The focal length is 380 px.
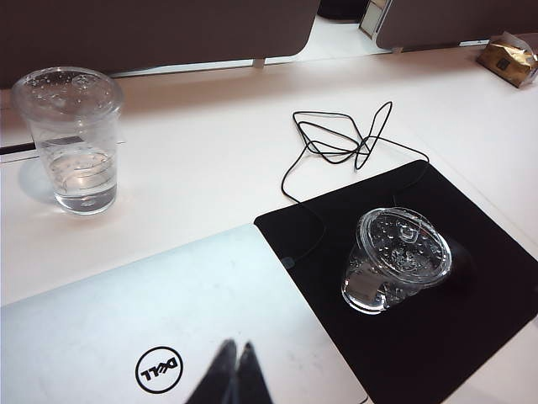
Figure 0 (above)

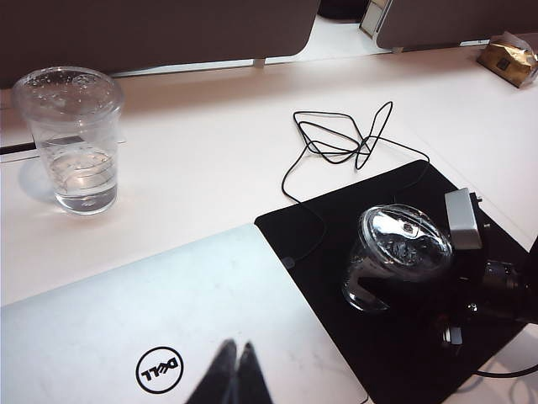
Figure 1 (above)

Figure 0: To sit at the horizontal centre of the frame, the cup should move left.
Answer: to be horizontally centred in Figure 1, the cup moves right.
